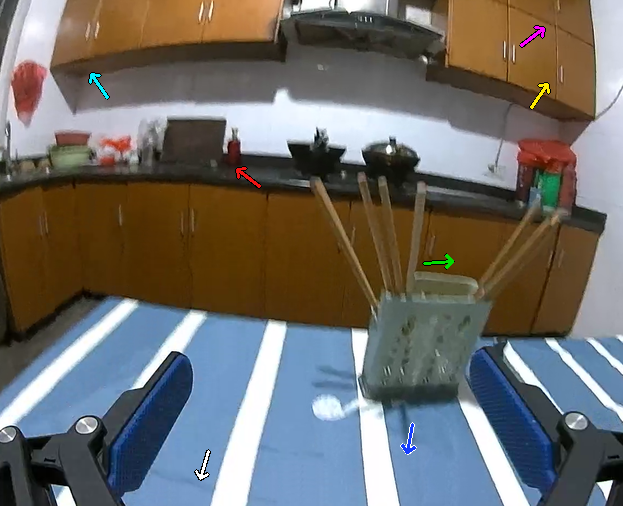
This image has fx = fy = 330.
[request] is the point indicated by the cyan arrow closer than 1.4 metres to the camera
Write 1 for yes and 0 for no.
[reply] 0
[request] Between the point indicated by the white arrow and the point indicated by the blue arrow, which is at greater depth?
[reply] the point indicated by the blue arrow
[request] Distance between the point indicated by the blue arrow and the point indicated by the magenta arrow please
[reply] approximately 2.33 metres
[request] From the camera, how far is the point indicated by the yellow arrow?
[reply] approximately 1.45 metres
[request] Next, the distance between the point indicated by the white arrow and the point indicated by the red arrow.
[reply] approximately 1.72 metres
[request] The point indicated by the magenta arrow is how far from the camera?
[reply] approximately 1.34 metres
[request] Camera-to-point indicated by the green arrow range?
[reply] approximately 1.57 metres
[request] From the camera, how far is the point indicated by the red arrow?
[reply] approximately 1.79 metres
